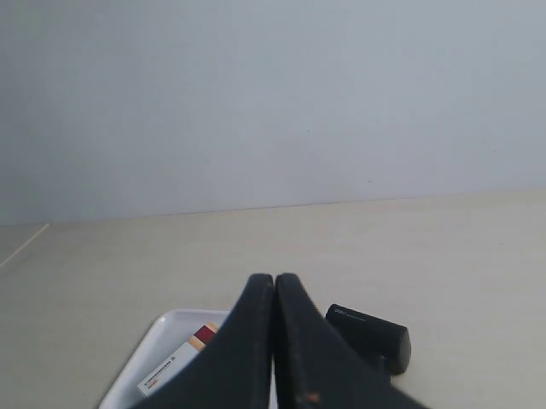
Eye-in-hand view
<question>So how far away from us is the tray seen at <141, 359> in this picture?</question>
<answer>61.9 centimetres</answer>
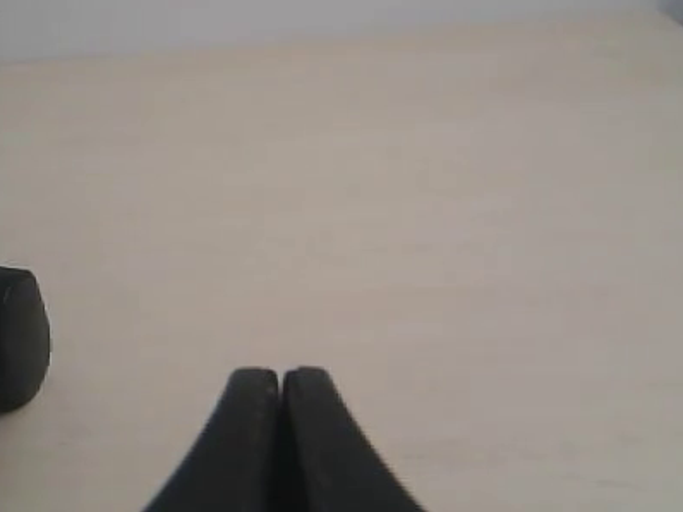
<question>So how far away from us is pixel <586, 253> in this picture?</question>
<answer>47.5 centimetres</answer>
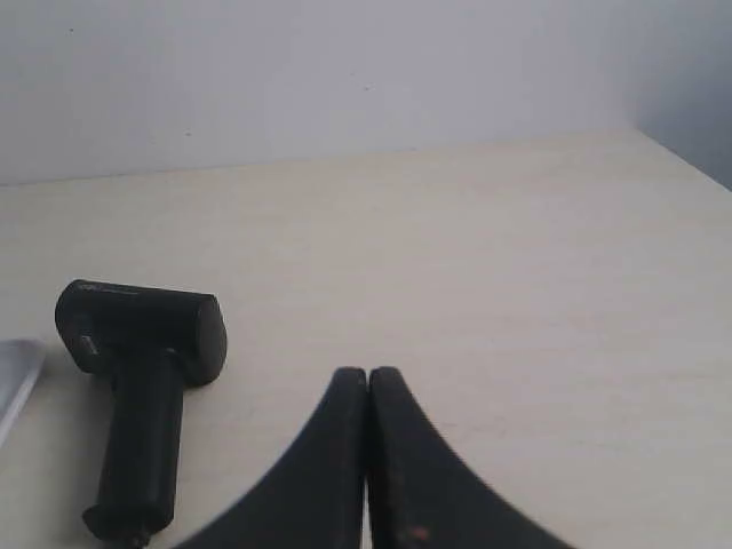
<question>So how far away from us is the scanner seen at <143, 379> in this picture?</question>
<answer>32.5 centimetres</answer>
